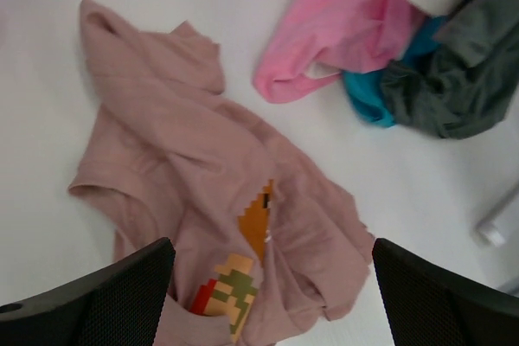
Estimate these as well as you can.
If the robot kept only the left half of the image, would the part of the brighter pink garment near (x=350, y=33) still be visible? no
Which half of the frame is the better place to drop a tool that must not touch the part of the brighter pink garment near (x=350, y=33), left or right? left
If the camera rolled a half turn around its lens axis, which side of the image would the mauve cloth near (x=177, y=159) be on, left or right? right
